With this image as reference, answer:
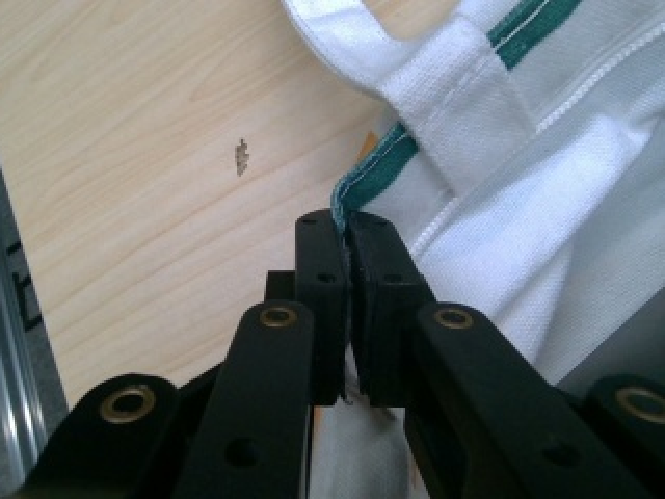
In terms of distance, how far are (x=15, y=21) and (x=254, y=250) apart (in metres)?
0.200

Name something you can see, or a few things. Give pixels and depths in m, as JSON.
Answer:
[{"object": "white tote bag", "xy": [599, 177], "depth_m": 0.097}]

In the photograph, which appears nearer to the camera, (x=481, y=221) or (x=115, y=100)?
(x=481, y=221)

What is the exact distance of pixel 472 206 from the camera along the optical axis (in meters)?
0.094

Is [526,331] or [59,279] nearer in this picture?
[526,331]

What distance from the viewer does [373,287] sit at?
81 mm

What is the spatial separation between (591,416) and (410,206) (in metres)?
0.046

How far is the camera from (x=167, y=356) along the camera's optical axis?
17.5cm

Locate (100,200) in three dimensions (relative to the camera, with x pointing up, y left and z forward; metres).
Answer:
(0.022, 0.105, 0.198)

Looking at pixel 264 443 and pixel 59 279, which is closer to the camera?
pixel 264 443

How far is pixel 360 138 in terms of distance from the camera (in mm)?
176

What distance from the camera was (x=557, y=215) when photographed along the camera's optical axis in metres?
0.096

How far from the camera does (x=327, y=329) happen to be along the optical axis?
8.3 centimetres

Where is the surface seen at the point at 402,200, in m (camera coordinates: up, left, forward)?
(0.009, -0.013, 0.088)

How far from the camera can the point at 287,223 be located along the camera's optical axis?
17.5 centimetres

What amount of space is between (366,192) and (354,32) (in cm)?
5.8

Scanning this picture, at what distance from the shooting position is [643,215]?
0.136m

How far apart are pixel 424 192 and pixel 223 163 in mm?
120
